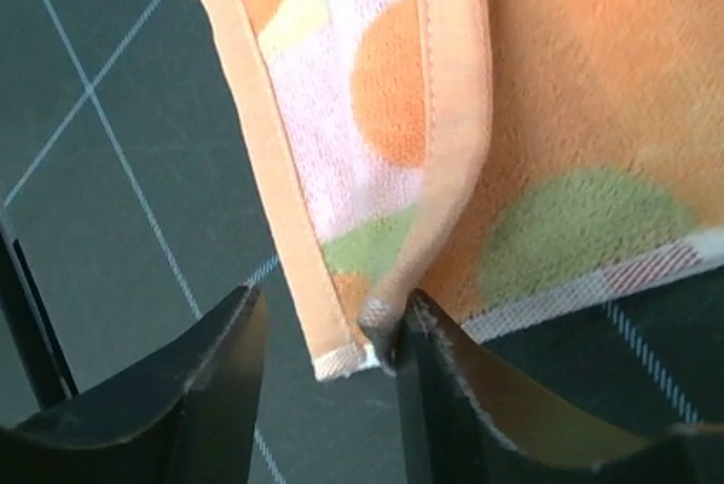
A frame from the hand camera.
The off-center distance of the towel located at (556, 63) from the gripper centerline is 50 millimetres right.
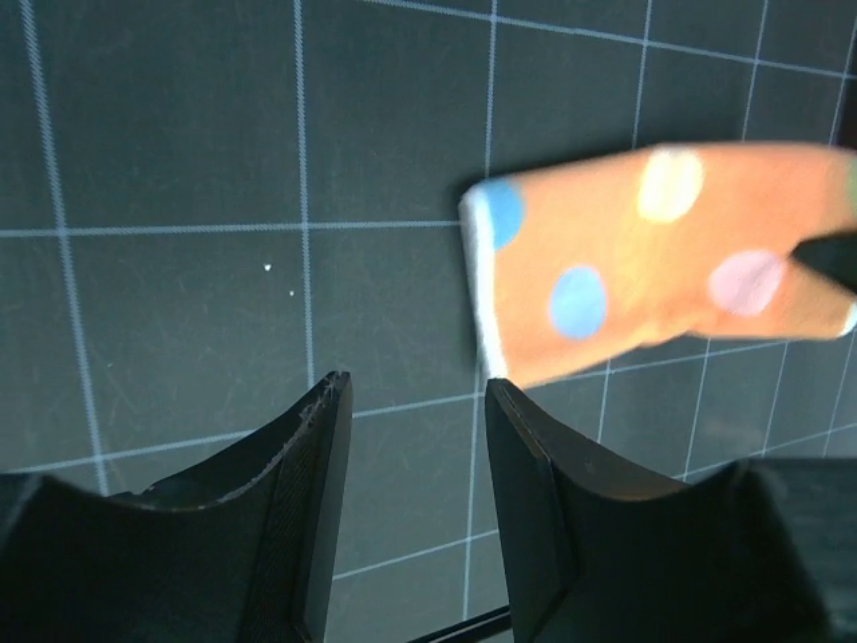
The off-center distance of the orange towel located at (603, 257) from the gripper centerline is 110 millimetres right.
